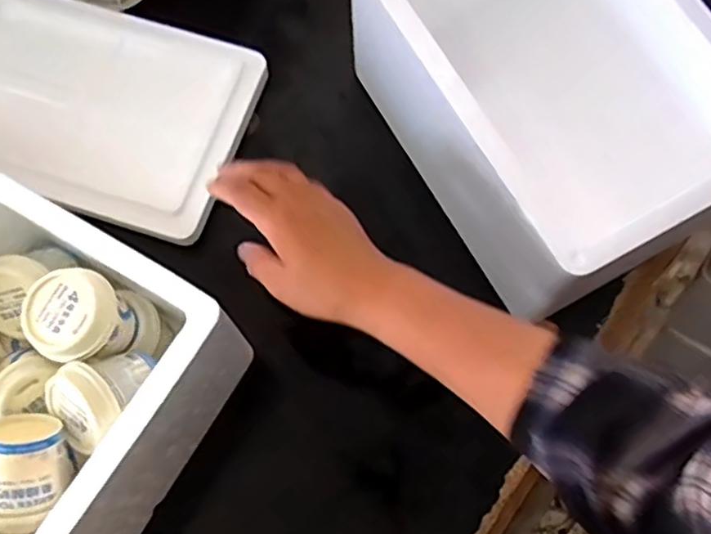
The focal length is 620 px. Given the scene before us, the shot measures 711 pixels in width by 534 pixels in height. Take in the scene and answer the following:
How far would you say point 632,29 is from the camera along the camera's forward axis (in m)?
0.553

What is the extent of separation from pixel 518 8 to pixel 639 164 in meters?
0.189

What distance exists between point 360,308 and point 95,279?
20.2 centimetres

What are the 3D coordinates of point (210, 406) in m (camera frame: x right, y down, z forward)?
(-0.124, 0.121, 0.526)

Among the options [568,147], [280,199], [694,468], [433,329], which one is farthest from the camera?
[568,147]

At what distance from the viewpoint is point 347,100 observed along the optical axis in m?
0.685

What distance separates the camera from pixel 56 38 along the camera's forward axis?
684 millimetres

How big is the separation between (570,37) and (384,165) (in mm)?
207

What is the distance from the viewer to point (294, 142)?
0.678m

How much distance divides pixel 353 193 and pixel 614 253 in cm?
28.7

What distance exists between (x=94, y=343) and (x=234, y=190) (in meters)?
0.155

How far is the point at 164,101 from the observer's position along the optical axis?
0.659m

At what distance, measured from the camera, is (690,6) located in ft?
1.706

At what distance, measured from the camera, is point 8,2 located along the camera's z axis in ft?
2.288

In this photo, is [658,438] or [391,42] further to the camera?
[391,42]

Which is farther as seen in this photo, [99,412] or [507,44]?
[507,44]

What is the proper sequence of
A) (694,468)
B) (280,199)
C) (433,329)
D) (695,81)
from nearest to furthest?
(694,468) < (433,329) < (280,199) < (695,81)

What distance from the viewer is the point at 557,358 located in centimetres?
38.5

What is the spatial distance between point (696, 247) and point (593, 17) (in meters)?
0.324

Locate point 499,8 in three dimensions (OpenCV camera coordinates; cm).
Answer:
(14.0, -24.7, 63.6)

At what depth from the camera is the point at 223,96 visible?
656 mm

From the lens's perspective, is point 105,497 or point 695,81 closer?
point 105,497

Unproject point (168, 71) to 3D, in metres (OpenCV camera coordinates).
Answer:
(-0.193, -0.198, 0.672)
